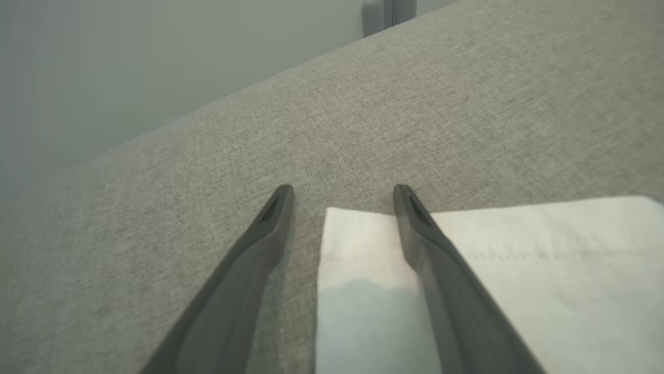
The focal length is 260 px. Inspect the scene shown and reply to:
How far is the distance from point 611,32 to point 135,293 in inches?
10.61

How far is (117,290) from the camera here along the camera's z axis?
0.102 m

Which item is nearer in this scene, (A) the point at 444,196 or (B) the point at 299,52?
(A) the point at 444,196

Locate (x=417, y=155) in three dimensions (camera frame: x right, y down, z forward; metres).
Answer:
(0.038, -0.011, 0.112)

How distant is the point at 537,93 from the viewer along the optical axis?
0.391ft

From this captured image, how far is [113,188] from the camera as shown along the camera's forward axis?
5.23 inches

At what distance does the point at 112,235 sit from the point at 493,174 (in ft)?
0.560

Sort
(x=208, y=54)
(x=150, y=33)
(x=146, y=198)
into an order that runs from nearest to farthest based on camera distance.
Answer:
(x=146, y=198) < (x=150, y=33) < (x=208, y=54)

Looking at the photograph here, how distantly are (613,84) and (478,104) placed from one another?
0.211 feet

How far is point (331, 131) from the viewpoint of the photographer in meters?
0.128

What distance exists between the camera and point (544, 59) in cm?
12.9

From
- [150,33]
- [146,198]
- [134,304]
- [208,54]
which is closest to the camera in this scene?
[134,304]

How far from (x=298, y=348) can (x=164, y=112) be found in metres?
0.466

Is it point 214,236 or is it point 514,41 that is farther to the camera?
point 514,41

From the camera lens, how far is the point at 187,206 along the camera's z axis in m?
0.118

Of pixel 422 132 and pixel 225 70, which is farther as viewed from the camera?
pixel 225 70

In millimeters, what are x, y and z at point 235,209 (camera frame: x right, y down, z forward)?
(-43, 13, 112)

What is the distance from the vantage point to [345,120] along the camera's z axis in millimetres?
130

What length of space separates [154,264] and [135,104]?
398 millimetres

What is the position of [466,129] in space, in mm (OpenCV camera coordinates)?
(61, -23, 115)

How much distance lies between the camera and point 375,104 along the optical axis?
0.133 meters

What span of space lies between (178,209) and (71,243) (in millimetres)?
59

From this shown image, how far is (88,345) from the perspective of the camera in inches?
3.55
